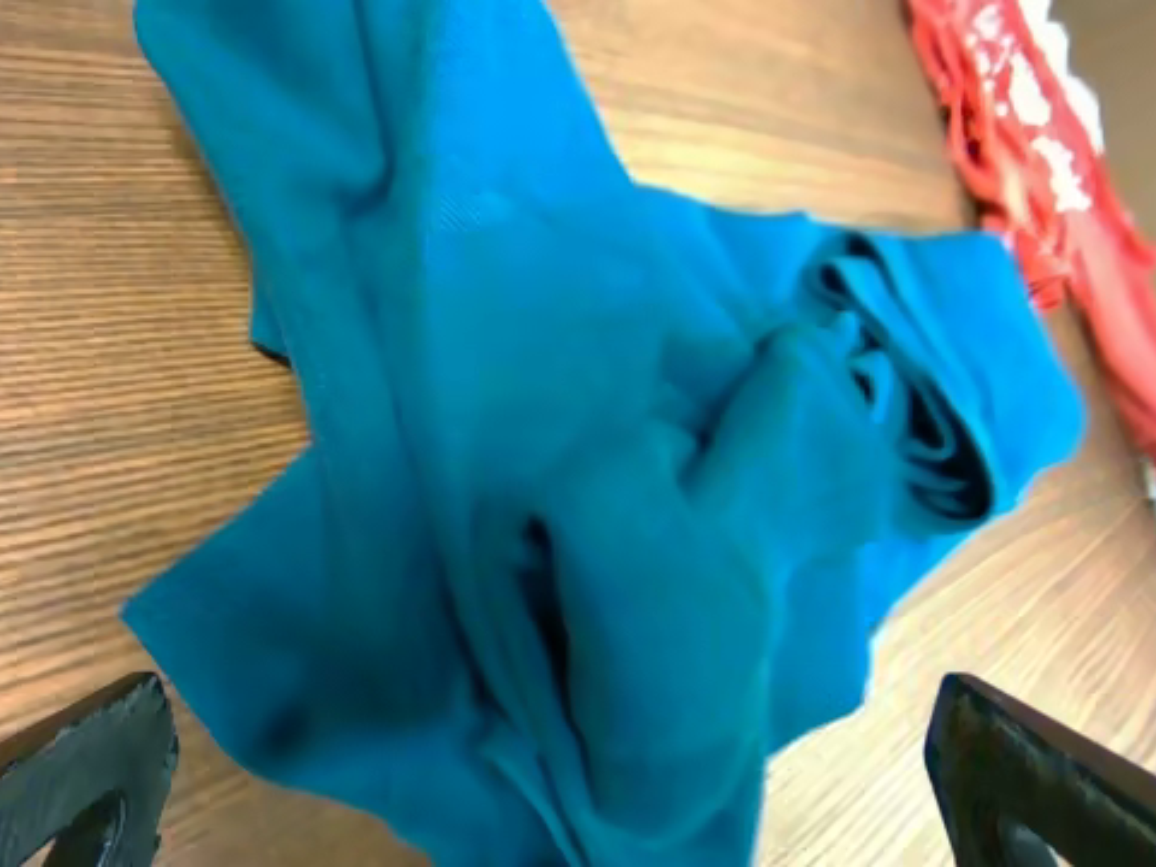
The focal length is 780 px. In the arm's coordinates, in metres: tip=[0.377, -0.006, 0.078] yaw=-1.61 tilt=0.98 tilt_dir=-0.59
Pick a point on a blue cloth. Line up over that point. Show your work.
Blue cloth: at (494, 591)
Where the gripper would land: (286, 705)
Offset right in the picture ≈ 0.041 m
Offset up in the picture ≈ 0.026 m
Picture right, in the arm's axes = (cos(yaw), sin(yaw)) = (cos(-1.61), sin(-1.61)) = (-0.039, -0.999)
Picture up, in the arm's axes = (-sin(yaw), cos(yaw)) = (0.999, -0.039)
Move = offset right × picture right + offset up × picture up = 0.041 × (-0.039, -0.999) + 0.026 × (0.999, -0.039) = (0.024, -0.042) m
New position = tip + move = (0.377, -0.006) + (0.024, -0.042) = (0.401, -0.048) m
Length of the move = √(0.024² + (-0.042)²) = 0.048 m
Lined up to begin with (within 0.02 m)? 0.048 ≥ 0.02, so no
